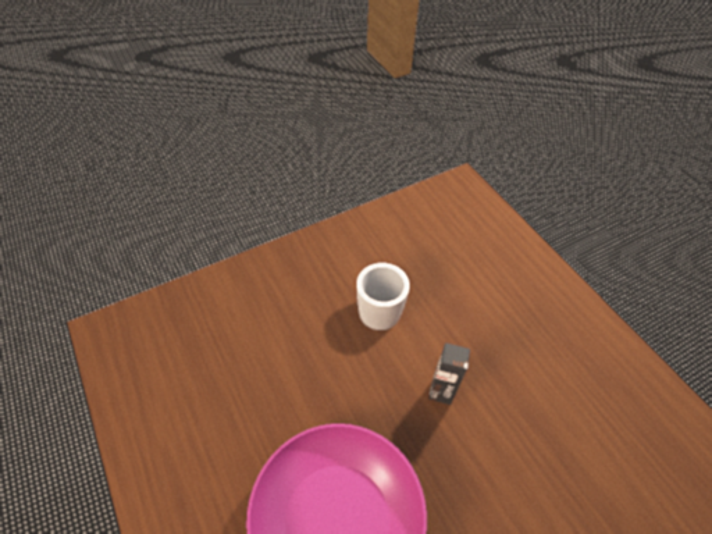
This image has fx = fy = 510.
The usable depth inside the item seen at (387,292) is 5.3 centimetres.
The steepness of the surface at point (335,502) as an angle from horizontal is 0°.
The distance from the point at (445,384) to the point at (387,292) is 14.9 centimetres.
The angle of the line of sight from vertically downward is 36°.
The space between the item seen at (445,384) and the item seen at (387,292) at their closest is 7.7 centimetres.
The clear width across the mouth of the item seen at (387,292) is 4.9 centimetres.
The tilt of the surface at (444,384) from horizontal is 90°.
